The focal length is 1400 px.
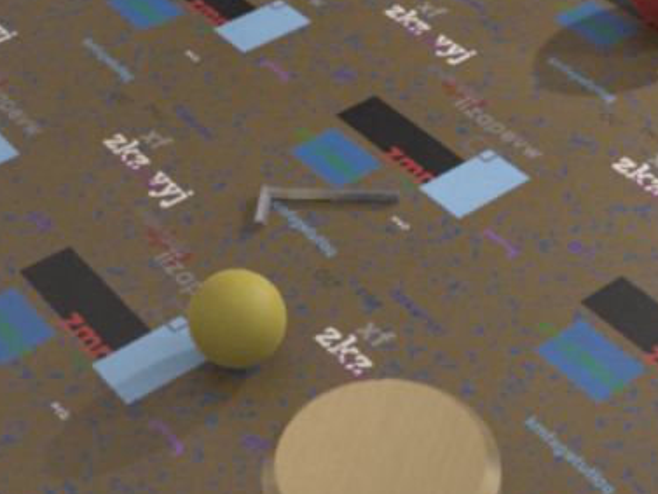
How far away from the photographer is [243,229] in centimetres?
63.9

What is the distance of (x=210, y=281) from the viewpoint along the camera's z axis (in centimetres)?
56.0

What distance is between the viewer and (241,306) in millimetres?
550

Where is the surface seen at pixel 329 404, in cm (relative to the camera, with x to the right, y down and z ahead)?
(0.0, 4.5, 39.5)

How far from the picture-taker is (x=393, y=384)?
399 mm

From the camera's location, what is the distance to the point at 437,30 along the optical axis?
0.749 meters

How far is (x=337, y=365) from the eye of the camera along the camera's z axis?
0.572 metres

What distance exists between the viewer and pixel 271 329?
21.86 inches

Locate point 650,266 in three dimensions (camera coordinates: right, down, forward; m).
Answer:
(0.141, 0.008, 0.604)

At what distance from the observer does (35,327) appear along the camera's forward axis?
601 millimetres
